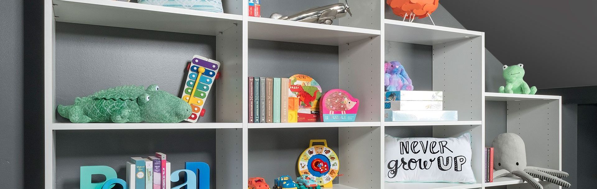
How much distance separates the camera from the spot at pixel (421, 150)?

3.079 m

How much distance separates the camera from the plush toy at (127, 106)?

2.356 m

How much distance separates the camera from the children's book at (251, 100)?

2.580 m

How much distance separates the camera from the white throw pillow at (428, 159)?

3.072 m

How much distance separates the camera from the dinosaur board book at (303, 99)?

2.917 m

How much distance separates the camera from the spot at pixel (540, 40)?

3.386 m

